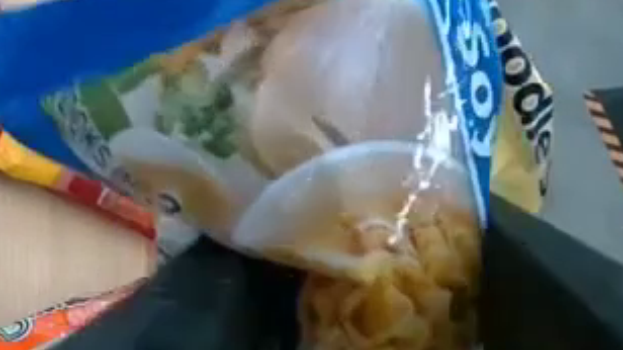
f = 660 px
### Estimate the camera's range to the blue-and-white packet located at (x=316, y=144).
7.9 cm

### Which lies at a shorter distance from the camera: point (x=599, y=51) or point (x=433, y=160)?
point (x=433, y=160)

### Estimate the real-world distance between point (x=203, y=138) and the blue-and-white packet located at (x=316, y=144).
1.4 cm

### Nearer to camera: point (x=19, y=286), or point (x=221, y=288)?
point (x=221, y=288)

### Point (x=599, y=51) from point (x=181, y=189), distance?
262.1 cm

